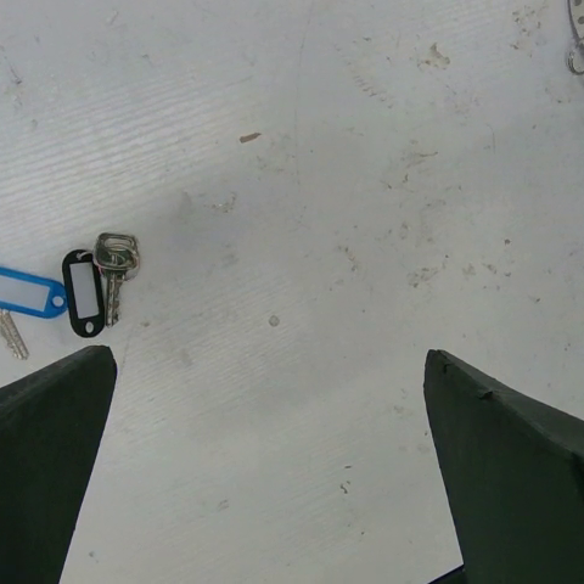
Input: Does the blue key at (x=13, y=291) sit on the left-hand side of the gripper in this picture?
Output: yep
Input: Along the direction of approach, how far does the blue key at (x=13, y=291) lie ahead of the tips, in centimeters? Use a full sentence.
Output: For the fingertips to be even with the blue key at (x=13, y=291), the arm must advance 10.3 centimeters.
